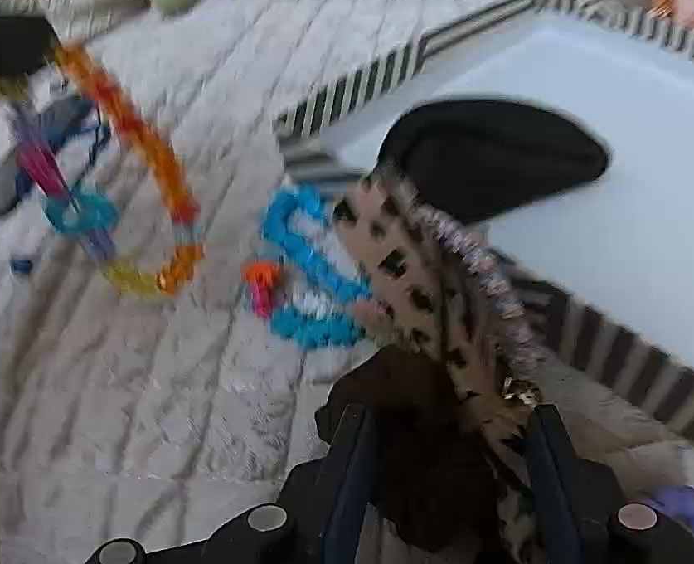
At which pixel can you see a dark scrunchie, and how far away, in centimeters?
(432, 449), 12.2 centimeters

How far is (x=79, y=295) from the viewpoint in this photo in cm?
22.7

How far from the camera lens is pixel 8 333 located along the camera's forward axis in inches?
8.89

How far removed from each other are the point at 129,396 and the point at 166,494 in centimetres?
4.5

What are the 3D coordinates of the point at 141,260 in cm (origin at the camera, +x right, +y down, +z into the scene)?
(-10.0, -1.0, 23.4)

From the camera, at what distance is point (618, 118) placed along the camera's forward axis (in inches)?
9.26

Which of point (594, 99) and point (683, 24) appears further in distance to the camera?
point (683, 24)

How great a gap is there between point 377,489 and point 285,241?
0.12m

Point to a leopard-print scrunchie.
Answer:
(424,299)

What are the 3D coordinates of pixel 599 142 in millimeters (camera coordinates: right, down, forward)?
(108, -62, 197)

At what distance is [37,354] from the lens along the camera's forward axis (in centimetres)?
20.9

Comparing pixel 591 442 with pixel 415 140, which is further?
pixel 415 140

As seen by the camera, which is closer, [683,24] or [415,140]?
[415,140]

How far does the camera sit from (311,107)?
0.23 m

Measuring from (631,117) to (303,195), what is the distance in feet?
0.58

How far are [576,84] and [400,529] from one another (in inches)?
10.14

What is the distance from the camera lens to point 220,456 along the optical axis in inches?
6.37

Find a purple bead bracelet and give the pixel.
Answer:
(689, 512)

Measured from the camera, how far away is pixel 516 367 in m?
0.12

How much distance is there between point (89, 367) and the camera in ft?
0.65
